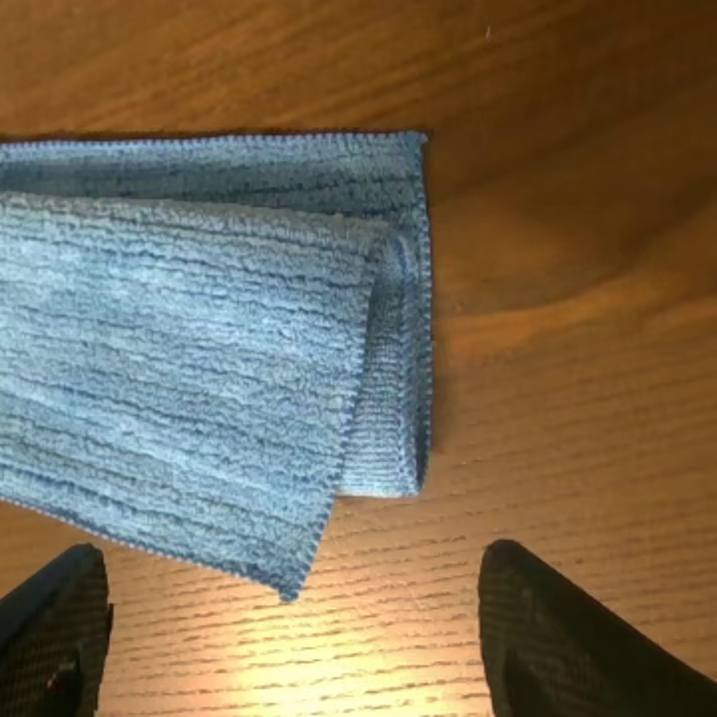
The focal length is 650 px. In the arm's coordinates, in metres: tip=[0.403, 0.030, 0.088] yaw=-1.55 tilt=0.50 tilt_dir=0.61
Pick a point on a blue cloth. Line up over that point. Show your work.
Blue cloth: pixel (98, 327)
Where the gripper would land: (369, 487)
Offset right in the image ≈ -0.078 m
Offset up in the image ≈ 0.041 m
Image right, in the arm's axes = (cos(yaw), sin(yaw)) = (cos(-1.55), sin(-1.55)) = (0.021, -1.000)
Image up, in the arm's axes = (-sin(yaw), cos(yaw)) = (1.000, 0.021)
Move = offset right · image right + offset up · image up = -0.078 · (0.021, -1.000) + 0.041 · (1.000, 0.021) = (0.039, 0.079) m
Goal = tip + move = (0.403, 0.030) + (0.039, 0.079) = (0.442, 0.109) m
Length of the move = √(0.039² + 0.079²) = 0.088 m
Lined up to begin with (within 0.02 m)? 0.088 ≥ 0.02, so no
